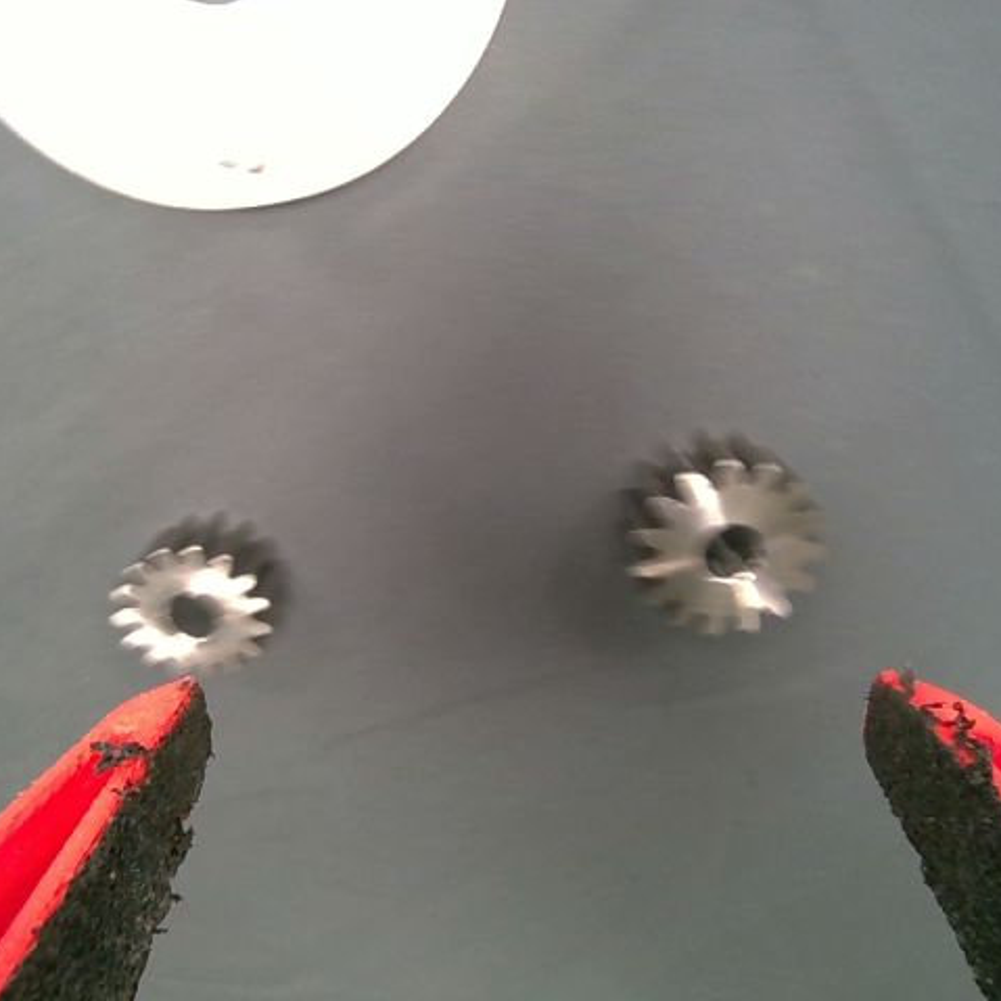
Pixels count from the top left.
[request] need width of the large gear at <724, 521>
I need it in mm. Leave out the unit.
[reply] 51
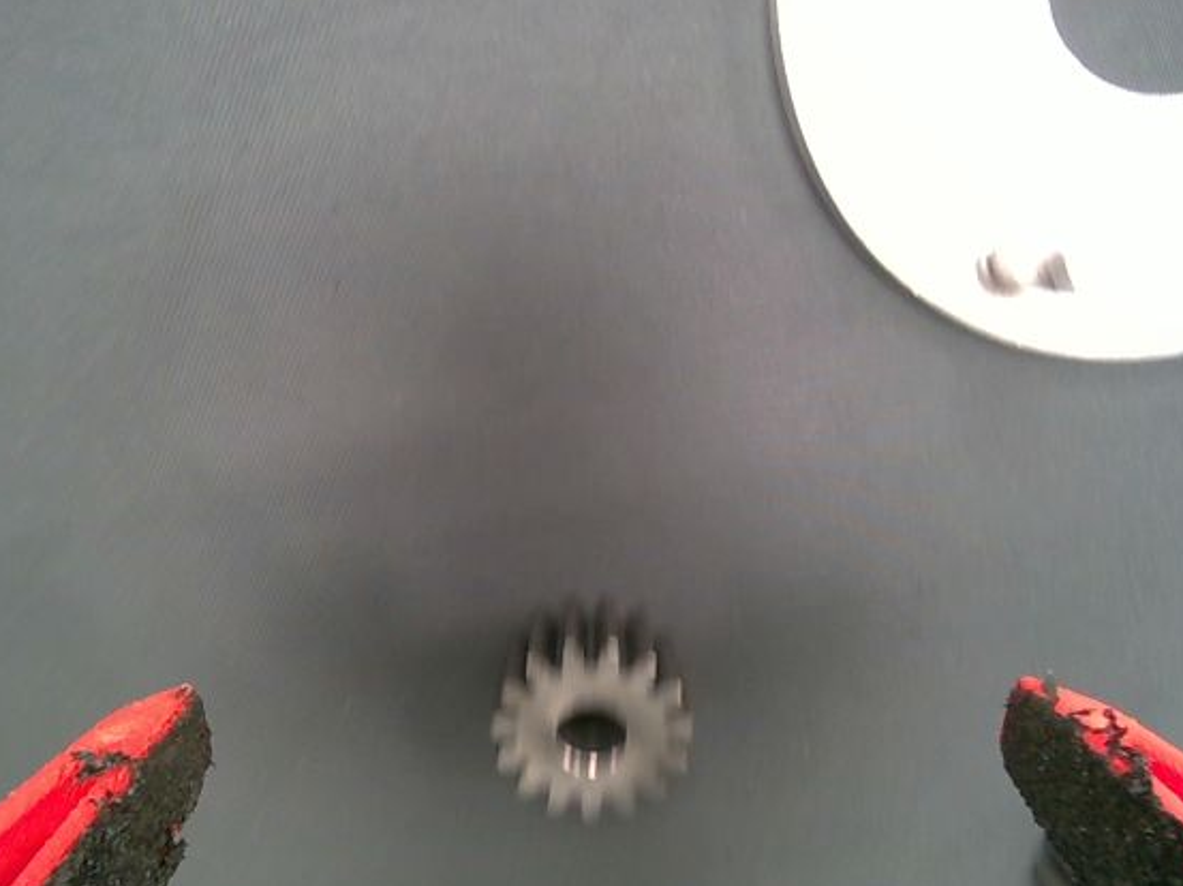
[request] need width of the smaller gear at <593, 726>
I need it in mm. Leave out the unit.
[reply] 45
